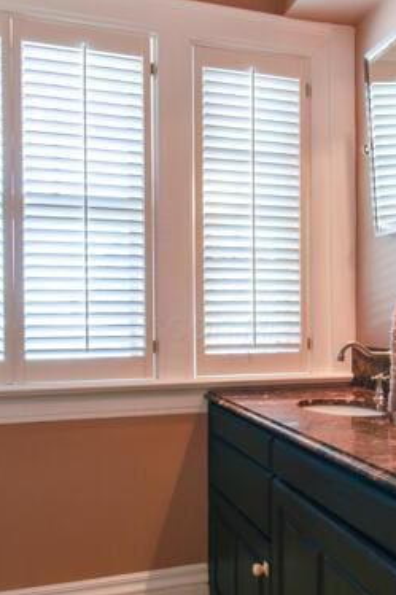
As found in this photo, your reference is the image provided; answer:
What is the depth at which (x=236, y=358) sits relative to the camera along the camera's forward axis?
2.28 m

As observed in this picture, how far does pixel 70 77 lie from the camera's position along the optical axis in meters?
2.14

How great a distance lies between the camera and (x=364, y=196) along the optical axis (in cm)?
238

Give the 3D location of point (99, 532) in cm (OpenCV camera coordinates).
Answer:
(-36, 88, 214)

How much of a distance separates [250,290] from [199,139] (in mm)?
611

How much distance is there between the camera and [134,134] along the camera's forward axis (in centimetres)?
220

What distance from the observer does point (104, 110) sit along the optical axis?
2171 mm

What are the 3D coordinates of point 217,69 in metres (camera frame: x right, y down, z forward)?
(0.08, -0.88, 2.30)

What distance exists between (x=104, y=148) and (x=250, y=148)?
568mm

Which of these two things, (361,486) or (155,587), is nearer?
(361,486)

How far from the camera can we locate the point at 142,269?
86.4 inches

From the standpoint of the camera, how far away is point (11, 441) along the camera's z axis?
6.79 feet

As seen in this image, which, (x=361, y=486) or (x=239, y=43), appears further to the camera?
(x=239, y=43)

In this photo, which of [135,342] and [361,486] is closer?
[361,486]

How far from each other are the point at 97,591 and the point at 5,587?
0.32 meters

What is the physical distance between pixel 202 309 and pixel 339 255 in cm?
63

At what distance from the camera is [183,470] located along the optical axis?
223 cm

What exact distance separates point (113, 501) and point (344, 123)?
177 centimetres

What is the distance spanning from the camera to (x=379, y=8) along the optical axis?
2255 millimetres

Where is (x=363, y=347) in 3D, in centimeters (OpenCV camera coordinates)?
(62, 19, 213)

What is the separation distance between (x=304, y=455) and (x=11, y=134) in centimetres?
149
